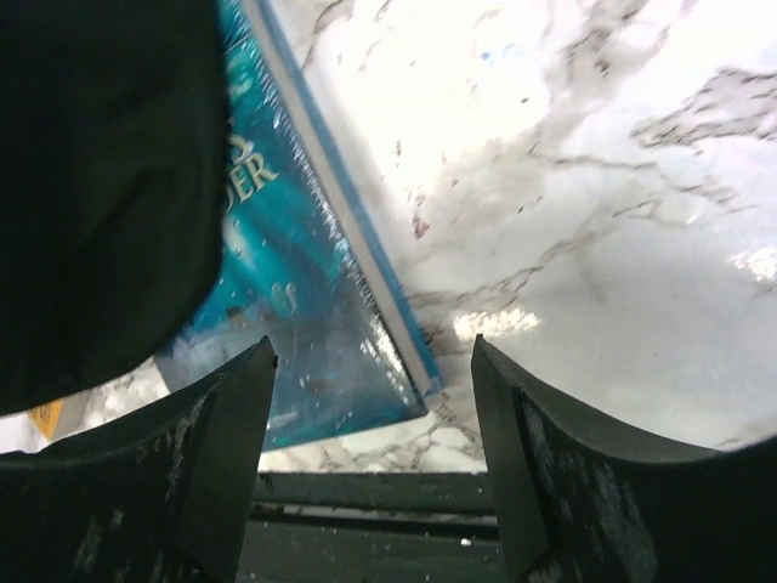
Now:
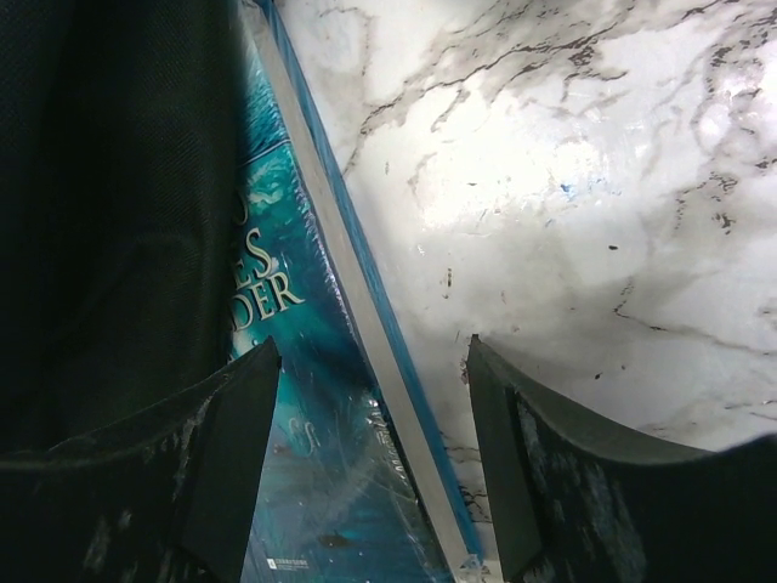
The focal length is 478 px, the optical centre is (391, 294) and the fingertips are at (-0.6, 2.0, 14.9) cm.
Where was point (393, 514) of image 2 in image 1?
[367, 348]
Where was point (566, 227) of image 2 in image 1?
[488, 89]
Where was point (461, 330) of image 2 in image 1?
[412, 192]
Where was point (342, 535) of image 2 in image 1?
[326, 377]
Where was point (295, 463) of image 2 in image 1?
[279, 325]
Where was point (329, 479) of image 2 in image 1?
[310, 331]
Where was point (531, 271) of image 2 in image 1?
[463, 132]
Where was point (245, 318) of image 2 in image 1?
[227, 204]
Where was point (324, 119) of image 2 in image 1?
[281, 22]
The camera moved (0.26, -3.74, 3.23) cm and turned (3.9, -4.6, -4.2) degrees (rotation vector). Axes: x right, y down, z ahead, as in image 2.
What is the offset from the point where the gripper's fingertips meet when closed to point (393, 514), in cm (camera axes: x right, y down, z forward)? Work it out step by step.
Match in image 1: (367, 348)
Lens distortion: small
With the camera's turn undone = (367, 348) rotated by (-3.9, 4.6, 4.2) degrees = (400, 381)
Parallax in y = 381 - 514 = -133 px
Pixels from centre = 381 - 294 = 87 px
Depth = (focal length * move down - pixels from centre * move ahead) / parallax = (478 * (-3.74) - 87 * 3.23) / (-133) = (-1787.72 - 281.01) / (-133) = -2068.73 / (-133) = 15.6 cm
Right of the camera = (x - centre x) * depth / focal length = (393 - 391) * 15.6 / 478 = 0.1 cm
Down from the camera = (y - centre y) * depth / focal length = (514 - 294) * 15.6 / 478 = 7.2 cm
Offset = (right, down, depth) - fingertips = (0.1, 7.2, 15.6) - (-0.6, 2.0, 14.9) = (0.7, 5.2, 0.7) cm
Would the fingertips close on that exact spot? no
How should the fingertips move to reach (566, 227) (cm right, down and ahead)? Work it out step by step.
Match in image 1: (488, 89)
Lens distortion: small
With the camera's turn undone = (488, 89) rotated by (-3.9, 4.6, 4.2) degrees = (539, 132)
Parallax in y = 132 - 227 = -95 px
Pixels from centre = 132 - 294 = -162 px
Depth = (focal length * move down - pixels from centre * move ahead) / parallax = (478 * (-3.74) - (-162) * 3.23) / (-95) = (-1787.72 - (-523.26)) / (-95) = -1264.46 / (-95) = 13.3 cm
Right of the camera = (x - centre x) * depth / focal length = (566 - 391) * 13.3 / 478 = 4.9 cm
Down from the camera = (y - centre y) * depth / focal length = (227 - 294) * 13.3 / 478 = -1.9 cm
Offset = (right, down, depth) - fingertips = (4.9, -1.9, 13.3) - (-0.6, 2.0, 14.9) = (5.5, -3.9, -1.6) cm
Would the fingertips close on that exact spot? no
